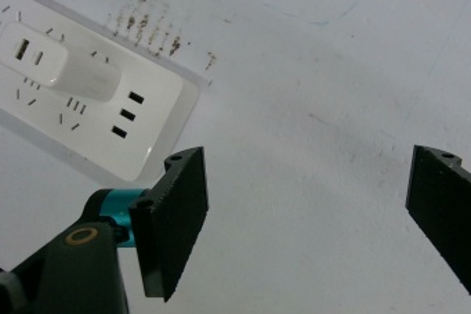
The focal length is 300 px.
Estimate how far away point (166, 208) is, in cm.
7.4
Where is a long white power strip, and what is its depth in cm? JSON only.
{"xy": [90, 93], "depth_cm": 20.6}
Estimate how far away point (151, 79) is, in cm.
21.8
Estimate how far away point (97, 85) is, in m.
0.206
